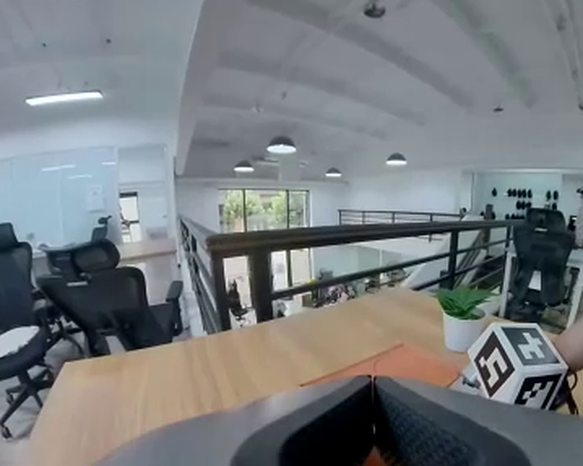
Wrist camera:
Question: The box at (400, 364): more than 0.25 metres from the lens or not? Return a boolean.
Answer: true

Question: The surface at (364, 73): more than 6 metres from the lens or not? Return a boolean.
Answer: false

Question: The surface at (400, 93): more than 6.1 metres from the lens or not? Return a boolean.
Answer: false

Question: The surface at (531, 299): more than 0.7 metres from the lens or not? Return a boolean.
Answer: true

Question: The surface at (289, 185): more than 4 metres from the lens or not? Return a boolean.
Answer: true

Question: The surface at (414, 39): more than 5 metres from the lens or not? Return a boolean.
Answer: false

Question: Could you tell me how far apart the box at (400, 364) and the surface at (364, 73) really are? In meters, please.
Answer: 4.88 metres

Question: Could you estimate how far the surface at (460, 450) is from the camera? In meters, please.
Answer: 0.04 metres

